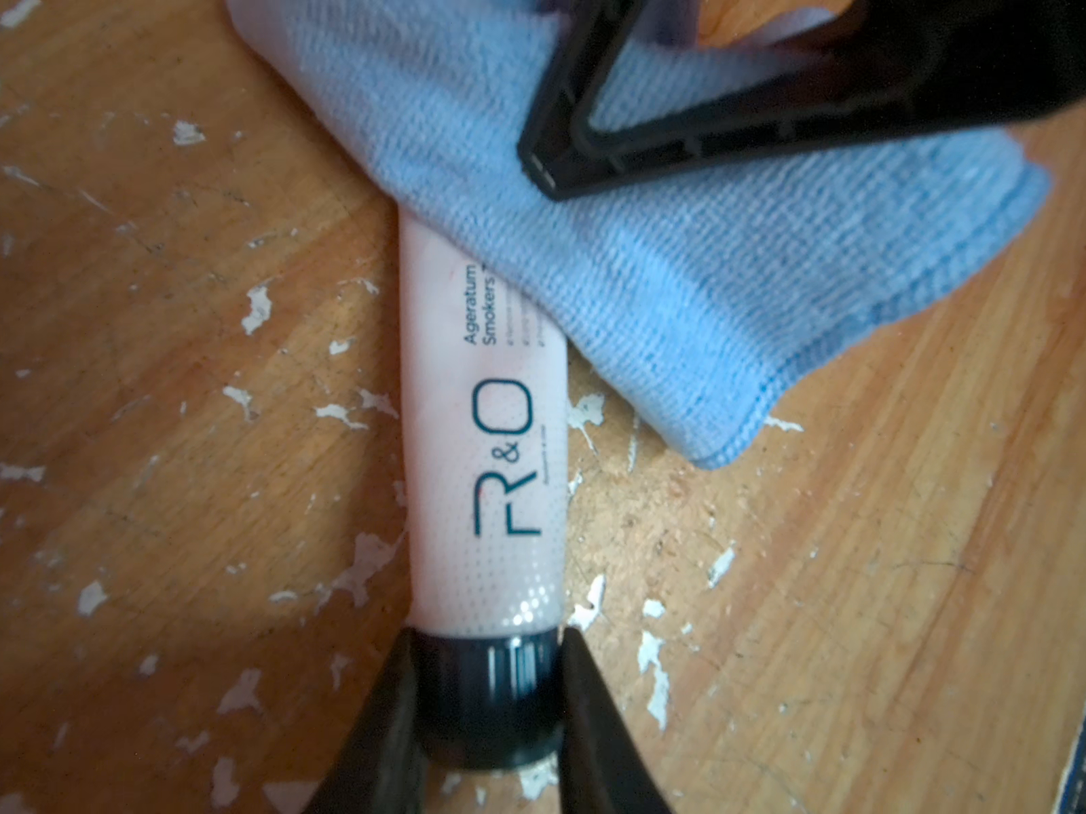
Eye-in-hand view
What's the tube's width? 3.2 centimetres
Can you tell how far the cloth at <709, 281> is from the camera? 9.8 centimetres
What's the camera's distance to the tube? 9.5 centimetres
